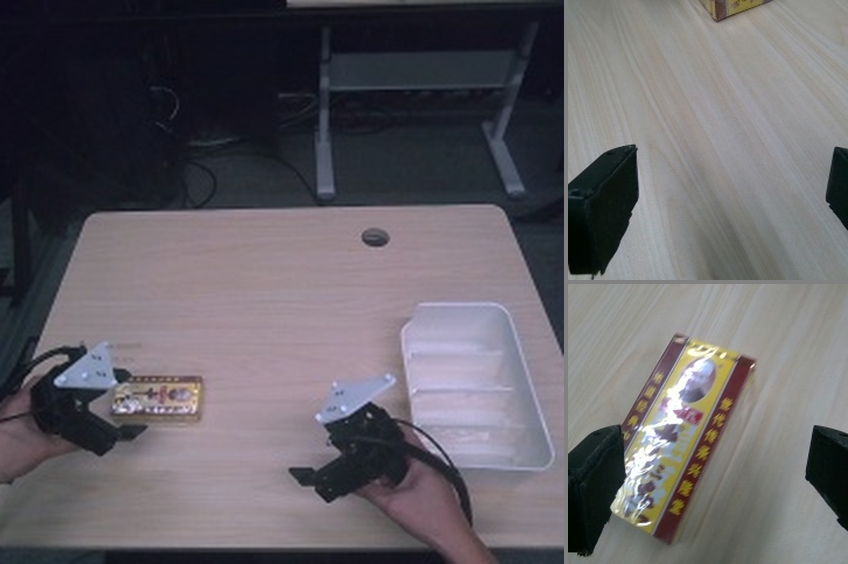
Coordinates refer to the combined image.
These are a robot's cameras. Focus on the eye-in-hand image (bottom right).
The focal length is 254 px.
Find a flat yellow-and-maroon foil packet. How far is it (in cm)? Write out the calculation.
Pixel: (682, 436)
Endpoints: (629, 522), (712, 344)
Apparent size = sqrt((712 - 629)**2 + (522 - 344)**2) = 196 px
True size ~ 12.0 cm
Depth = focal length * true size / apparent size = 254 * 12.0 / 196 = 15.6 cm
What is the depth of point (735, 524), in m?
0.15
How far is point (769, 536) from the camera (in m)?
0.15
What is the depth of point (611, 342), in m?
0.21
